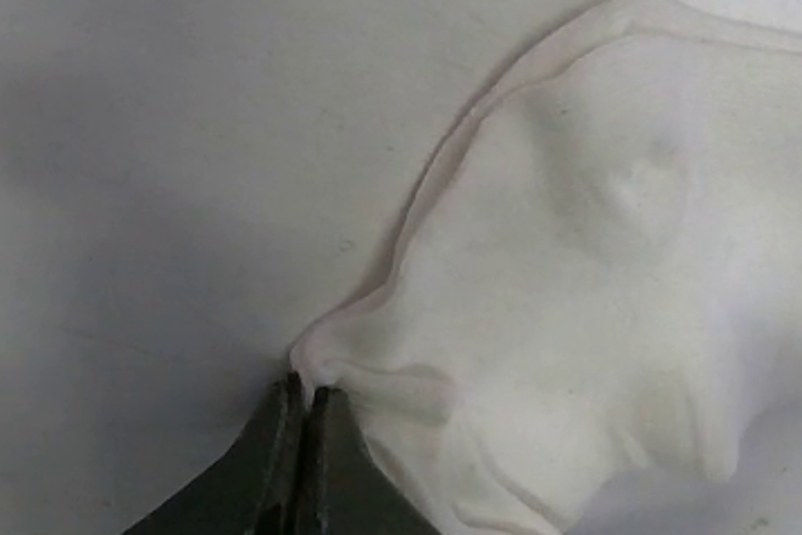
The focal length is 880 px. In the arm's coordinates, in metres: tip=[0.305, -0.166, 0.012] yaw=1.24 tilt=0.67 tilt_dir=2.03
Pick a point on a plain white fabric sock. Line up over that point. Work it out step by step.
Plain white fabric sock: pixel (697, 219)
Spot straight below the gripper: (298, 392)
Offset right in the image: about 0.086 m
Offset up in the image: about 0.021 m
Image right, in the arm's axes = (cos(yaw), sin(yaw)) = (cos(1.24), sin(1.24)) = (0.325, 0.946)
Image up, in the arm's axes = (-sin(yaw), cos(yaw)) = (-0.946, 0.325)
Move = offset right * image right + offset up * image up = 0.086 * (0.325, 0.946) + 0.021 * (-0.946, 0.325) = (0.008, 0.088) m
Goal = tip + move = (0.305, -0.166) + (0.008, 0.088) = (0.313, -0.078) m
Length of the move = sqrt(0.008^2 + 0.088^2) = 0.088 m
Already lined up (within 0.02 m)? 0.088 >= 0.02, so no
